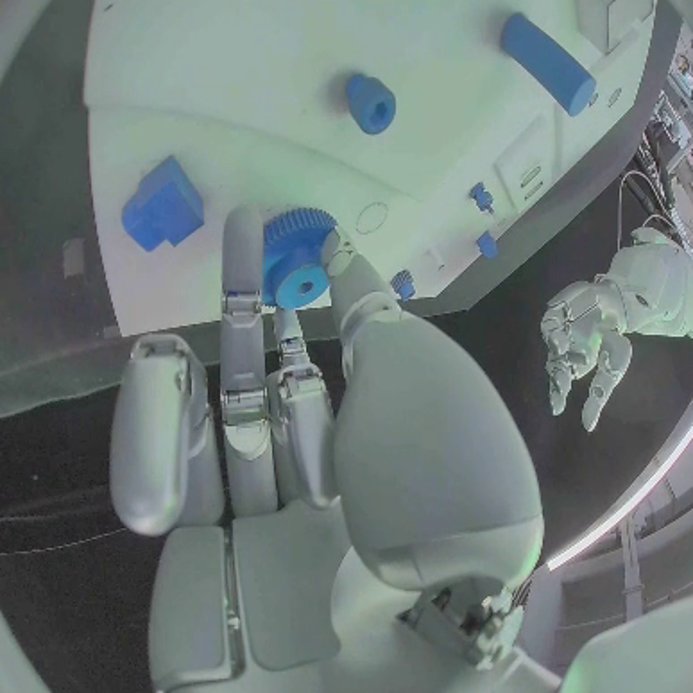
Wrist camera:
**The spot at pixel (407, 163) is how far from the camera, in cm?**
10.3 centimetres

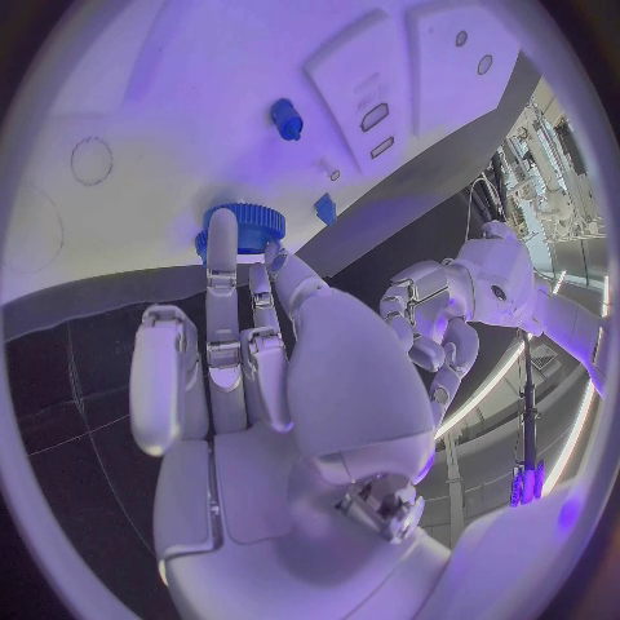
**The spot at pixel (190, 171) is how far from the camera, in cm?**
7.5 centimetres

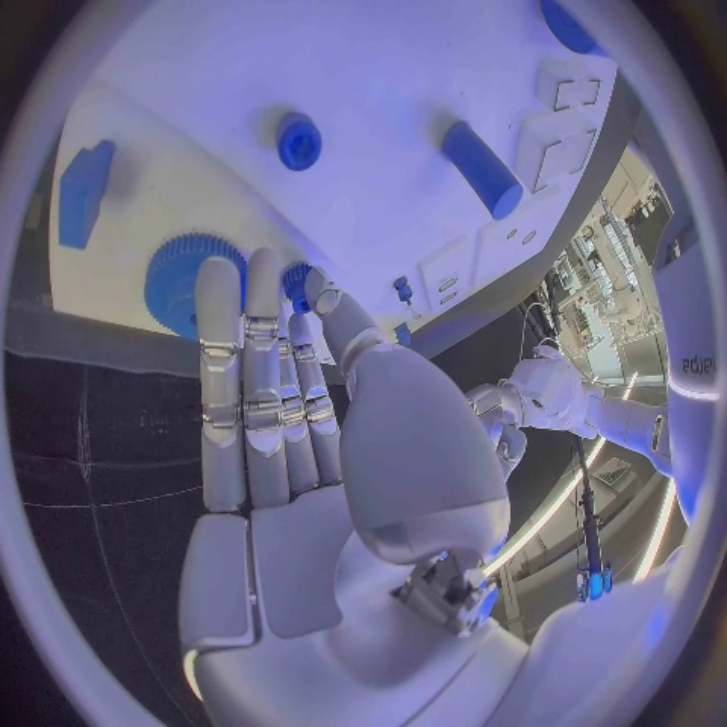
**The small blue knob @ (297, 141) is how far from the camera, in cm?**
4.3 centimetres

